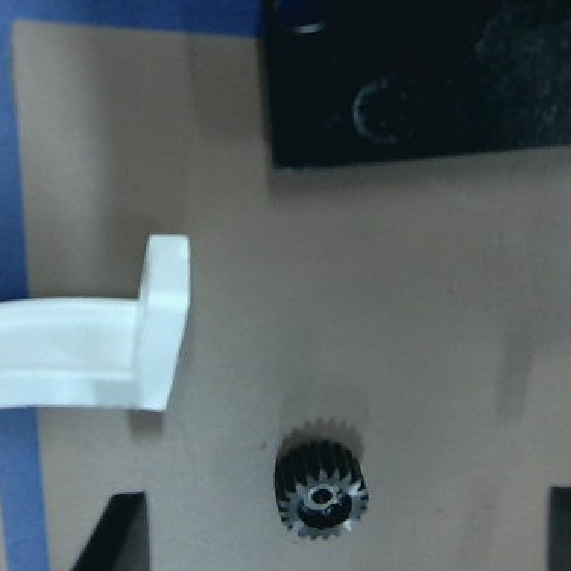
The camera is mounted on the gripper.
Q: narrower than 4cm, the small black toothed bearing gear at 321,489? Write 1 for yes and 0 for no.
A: 1
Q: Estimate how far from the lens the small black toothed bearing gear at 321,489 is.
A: Roughly 17.0cm.
